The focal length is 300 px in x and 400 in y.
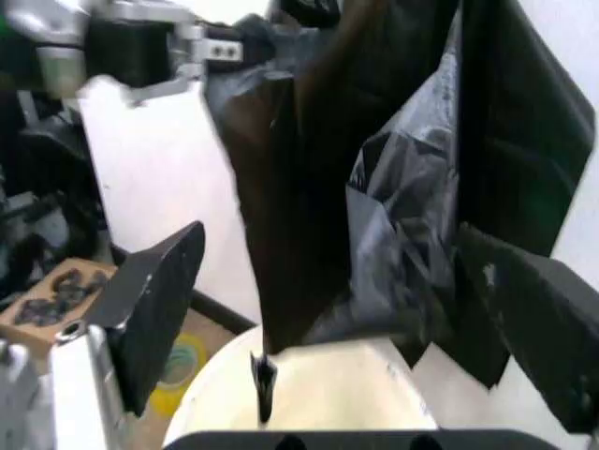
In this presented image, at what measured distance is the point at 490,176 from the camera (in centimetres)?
32.2

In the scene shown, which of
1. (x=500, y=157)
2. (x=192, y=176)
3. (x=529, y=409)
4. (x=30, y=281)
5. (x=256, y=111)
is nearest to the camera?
(x=256, y=111)

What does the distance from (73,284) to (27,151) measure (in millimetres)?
345

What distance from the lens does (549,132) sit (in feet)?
0.93

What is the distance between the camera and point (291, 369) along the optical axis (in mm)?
373

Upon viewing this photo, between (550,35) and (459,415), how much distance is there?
1.378 feet

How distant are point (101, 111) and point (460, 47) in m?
0.73

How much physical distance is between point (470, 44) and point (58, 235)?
3.105ft

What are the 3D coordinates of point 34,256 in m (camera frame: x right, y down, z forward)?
(-0.668, 0.056, 0.779)

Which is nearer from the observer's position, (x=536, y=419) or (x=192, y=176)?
(x=536, y=419)

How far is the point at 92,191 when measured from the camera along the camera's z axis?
2.875 feet

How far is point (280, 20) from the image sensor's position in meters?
0.25

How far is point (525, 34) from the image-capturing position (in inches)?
10.80

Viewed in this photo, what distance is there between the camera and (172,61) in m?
0.18

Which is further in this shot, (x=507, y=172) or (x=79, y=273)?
(x=79, y=273)

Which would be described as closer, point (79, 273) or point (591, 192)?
point (591, 192)

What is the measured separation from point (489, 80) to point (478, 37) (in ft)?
0.10

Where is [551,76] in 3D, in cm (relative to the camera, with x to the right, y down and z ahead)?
(23.2, -10.2, 27.2)

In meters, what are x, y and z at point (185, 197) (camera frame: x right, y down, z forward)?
(-0.231, -0.047, 0.647)

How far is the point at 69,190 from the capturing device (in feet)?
2.88

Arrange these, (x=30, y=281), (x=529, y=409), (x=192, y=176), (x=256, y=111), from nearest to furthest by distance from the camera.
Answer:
1. (x=256, y=111)
2. (x=529, y=409)
3. (x=192, y=176)
4. (x=30, y=281)

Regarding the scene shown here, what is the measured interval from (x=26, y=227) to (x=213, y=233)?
0.53 metres

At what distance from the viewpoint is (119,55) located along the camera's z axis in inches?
6.68
